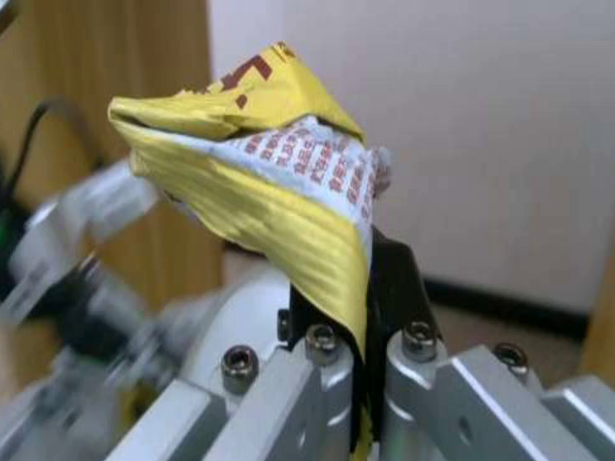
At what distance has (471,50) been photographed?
0.750m

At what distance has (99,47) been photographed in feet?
1.530

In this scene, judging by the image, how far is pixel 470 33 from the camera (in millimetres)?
744

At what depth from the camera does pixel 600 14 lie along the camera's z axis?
66.9cm

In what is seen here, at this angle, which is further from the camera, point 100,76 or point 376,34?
point 376,34

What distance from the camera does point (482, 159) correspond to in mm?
796

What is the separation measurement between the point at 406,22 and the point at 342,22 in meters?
0.127

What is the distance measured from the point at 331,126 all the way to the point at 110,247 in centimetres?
45.8

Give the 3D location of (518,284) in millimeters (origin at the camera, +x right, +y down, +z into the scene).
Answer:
(432, 84, 835)

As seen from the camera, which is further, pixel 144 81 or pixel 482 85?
pixel 482 85

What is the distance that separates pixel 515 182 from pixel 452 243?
15.1cm

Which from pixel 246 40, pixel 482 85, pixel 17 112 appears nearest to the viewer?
pixel 17 112

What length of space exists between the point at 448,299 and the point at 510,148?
0.273 metres

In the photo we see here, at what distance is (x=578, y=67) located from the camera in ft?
2.290

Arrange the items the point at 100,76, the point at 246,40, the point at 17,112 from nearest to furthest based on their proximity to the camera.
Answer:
the point at 17,112 < the point at 100,76 < the point at 246,40

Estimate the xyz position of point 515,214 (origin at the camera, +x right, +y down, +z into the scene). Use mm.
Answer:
(409, -24, 800)

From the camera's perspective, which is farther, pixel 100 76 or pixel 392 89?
pixel 392 89

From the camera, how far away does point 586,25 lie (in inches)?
26.70

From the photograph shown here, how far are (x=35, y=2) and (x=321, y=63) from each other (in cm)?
56.0

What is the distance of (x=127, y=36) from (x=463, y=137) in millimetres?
603

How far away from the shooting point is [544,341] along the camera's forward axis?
824 millimetres

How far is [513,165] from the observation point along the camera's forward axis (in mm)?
777

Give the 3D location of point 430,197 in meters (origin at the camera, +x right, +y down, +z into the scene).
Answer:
(0.257, -0.051, 0.855)
